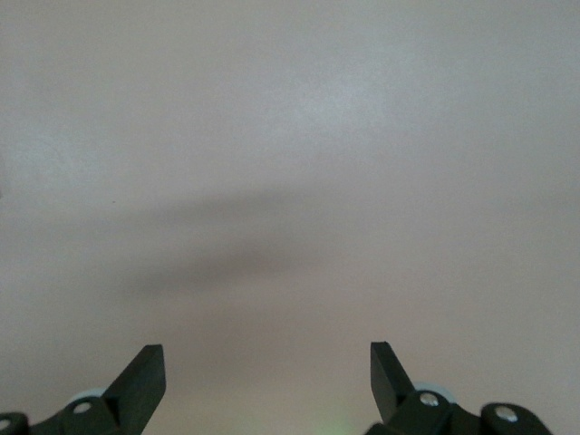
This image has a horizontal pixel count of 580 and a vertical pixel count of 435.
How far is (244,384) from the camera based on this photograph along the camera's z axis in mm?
622

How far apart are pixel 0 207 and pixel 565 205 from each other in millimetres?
911

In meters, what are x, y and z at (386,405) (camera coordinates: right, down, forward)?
(0.034, 0.068, 0.126)

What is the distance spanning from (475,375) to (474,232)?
0.873 feet

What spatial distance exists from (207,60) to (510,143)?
484 mm

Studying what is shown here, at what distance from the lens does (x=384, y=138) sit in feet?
1.779

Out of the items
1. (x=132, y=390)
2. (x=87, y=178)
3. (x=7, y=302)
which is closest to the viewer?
(x=132, y=390)

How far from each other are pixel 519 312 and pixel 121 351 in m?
0.694

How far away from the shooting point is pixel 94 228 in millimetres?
565

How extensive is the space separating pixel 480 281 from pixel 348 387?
29.6cm

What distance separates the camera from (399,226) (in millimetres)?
569

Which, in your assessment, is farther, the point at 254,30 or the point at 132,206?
the point at 132,206

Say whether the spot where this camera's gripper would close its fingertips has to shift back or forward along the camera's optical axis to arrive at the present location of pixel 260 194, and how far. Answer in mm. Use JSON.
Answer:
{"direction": "forward", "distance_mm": 393}

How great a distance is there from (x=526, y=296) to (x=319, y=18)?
56.7cm

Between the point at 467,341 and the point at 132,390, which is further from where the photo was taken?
the point at 467,341

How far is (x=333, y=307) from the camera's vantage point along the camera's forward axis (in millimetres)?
596

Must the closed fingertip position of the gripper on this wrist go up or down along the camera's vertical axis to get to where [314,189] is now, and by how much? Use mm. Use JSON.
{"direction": "up", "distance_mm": 106}

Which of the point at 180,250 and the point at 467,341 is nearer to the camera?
the point at 180,250

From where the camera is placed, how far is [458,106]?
21.02 inches

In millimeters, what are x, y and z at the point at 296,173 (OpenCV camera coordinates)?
(7, -71, 551)

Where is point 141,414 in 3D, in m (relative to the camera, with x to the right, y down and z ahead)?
(-0.055, 0.072, 0.127)

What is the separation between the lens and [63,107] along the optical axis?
528 millimetres

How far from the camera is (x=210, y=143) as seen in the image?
54.1 centimetres

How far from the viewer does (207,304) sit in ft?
1.942

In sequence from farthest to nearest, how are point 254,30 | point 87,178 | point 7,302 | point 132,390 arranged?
point 7,302, point 87,178, point 254,30, point 132,390

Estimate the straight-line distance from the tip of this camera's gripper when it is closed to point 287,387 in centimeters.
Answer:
51.9

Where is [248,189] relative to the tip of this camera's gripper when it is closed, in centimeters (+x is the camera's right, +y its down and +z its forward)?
(-5.8, -10.6, 39.1)
